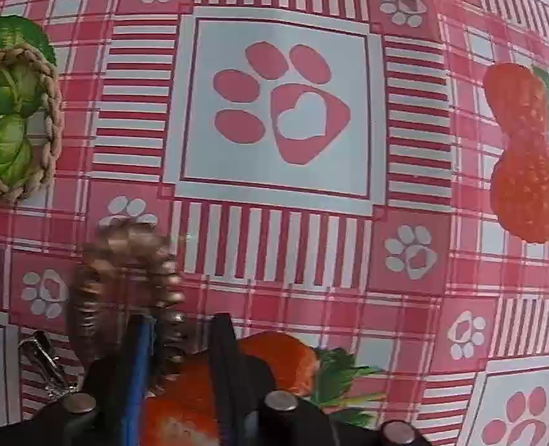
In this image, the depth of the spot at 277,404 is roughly seven centimetres.
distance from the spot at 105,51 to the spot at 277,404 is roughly thirteen centimetres
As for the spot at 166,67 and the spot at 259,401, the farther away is the spot at 166,67.
